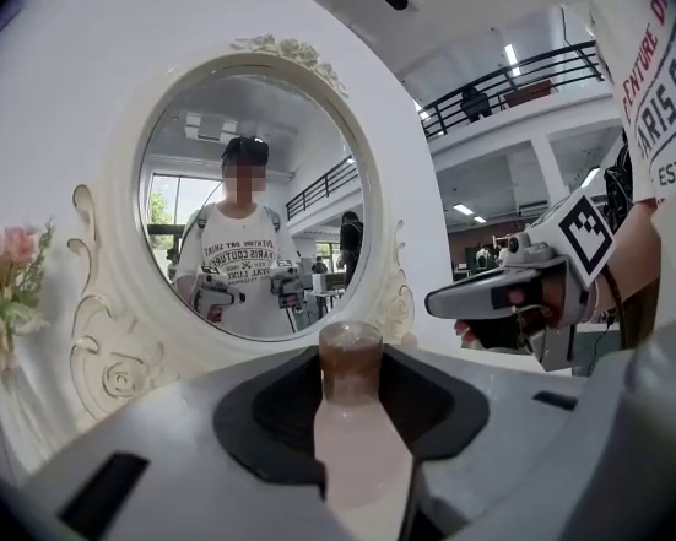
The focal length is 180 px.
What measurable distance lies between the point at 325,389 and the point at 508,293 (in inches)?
6.06

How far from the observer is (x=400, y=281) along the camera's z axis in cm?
46.0

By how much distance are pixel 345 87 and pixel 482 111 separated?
11.339 feet

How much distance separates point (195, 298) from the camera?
0.220 metres

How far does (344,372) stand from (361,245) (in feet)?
1.195

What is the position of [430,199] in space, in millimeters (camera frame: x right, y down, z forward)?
(396, -303, 709)

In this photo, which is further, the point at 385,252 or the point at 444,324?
the point at 444,324

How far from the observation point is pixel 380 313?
0.413 meters

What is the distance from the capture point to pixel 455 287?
0.159 m

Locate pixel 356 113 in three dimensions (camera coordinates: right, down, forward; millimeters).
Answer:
(46, -414, 392)

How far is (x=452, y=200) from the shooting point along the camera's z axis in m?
3.918

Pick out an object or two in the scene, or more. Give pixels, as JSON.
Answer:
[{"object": "small container", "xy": [362, 441]}]

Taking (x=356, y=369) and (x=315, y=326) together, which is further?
(x=315, y=326)

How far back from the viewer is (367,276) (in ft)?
1.345

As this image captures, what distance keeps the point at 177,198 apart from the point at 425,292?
644mm

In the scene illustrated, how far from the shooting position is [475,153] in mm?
1899

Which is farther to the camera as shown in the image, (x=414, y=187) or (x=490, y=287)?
(x=414, y=187)

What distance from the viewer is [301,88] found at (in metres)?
0.336
